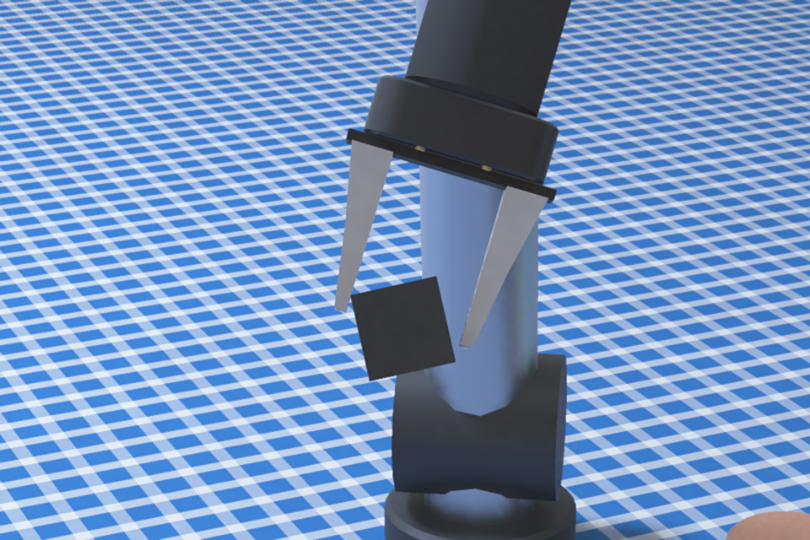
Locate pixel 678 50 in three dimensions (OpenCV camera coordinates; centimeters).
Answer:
(32.8, -26.3, 285.9)

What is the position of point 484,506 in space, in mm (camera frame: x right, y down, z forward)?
(53, 159, 1598)

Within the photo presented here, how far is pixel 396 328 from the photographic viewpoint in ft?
3.82

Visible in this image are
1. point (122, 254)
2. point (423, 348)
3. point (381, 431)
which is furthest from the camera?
point (122, 254)

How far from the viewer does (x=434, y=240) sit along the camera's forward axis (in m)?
1.52

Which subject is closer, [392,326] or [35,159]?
[392,326]

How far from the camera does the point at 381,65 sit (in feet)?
9.18

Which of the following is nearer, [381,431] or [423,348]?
[423,348]

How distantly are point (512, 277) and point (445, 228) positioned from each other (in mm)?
56

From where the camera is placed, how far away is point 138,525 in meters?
1.68

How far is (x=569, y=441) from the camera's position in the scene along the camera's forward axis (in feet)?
5.95

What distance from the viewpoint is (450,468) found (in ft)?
5.18

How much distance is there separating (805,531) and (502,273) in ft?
1.64

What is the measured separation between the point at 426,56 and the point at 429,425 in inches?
17.76

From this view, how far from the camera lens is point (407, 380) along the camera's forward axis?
1.58 meters

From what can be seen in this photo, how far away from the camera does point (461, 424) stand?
5.151 ft

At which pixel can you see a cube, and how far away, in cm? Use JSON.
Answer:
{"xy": [402, 328], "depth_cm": 116.5}

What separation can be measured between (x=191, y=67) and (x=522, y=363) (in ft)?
4.28
